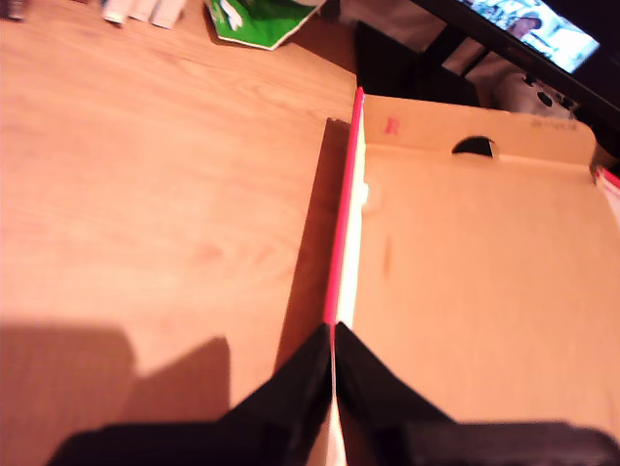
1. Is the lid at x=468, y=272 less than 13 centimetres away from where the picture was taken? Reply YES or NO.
NO
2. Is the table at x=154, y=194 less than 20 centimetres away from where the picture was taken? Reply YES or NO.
NO
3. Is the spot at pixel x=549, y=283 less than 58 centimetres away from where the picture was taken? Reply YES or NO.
YES
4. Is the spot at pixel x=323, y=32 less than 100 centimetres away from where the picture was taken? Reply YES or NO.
YES
